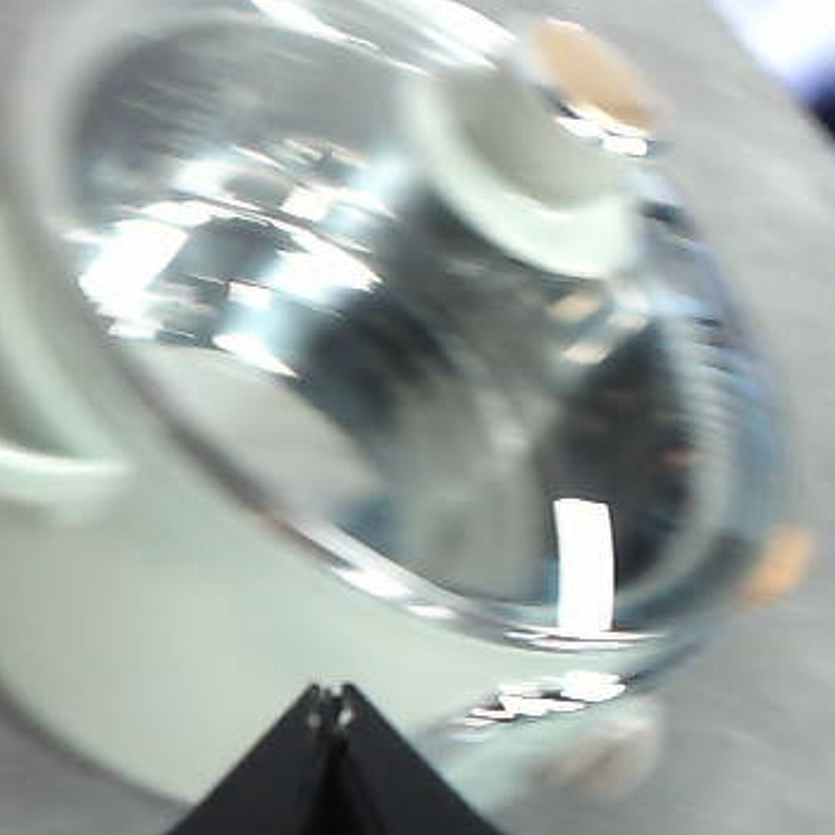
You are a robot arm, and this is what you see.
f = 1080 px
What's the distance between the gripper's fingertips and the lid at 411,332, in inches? 12 inches
